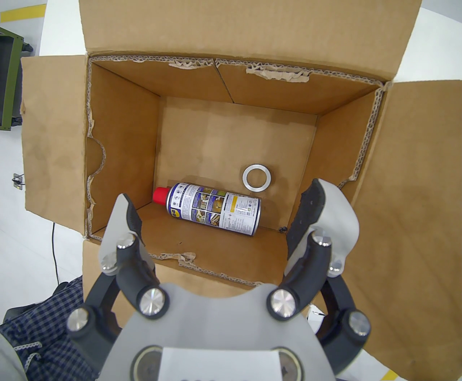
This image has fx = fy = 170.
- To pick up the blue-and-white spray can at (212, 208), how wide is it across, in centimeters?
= 6
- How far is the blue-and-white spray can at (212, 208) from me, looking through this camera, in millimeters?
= 279
